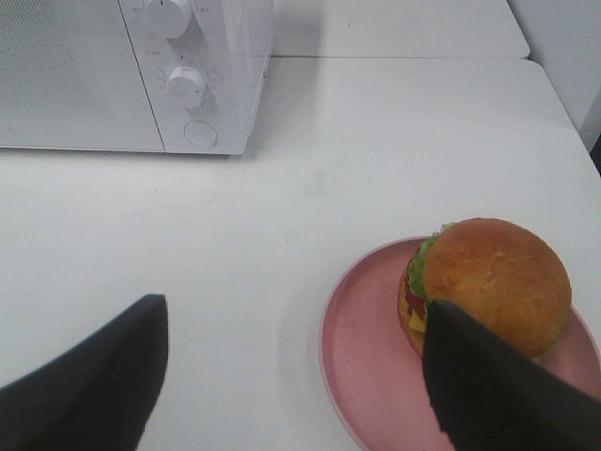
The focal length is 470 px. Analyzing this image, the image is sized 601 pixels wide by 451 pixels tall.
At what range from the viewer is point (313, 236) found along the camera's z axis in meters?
0.469

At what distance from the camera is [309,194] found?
51.0 centimetres

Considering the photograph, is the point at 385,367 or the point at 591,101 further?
the point at 591,101

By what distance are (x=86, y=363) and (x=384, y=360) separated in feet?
1.071

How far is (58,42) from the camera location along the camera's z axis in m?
0.452

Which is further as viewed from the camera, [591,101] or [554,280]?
[591,101]

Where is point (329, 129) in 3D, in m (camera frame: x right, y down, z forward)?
(0.035, -0.099, 0.587)

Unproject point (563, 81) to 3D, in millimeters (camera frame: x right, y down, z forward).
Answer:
(344, -166, 620)

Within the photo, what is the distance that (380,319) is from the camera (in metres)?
0.399

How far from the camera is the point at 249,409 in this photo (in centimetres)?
35.9

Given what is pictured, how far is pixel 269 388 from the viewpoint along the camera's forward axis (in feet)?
1.207

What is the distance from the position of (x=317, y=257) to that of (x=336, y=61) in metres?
0.360

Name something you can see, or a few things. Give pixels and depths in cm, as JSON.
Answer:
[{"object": "burger", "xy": [493, 276], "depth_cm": 31.5}]

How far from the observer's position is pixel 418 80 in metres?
0.652

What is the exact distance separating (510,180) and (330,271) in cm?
23.2

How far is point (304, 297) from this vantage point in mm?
421

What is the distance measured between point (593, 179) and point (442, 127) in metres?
0.171

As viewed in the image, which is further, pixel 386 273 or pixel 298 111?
pixel 298 111
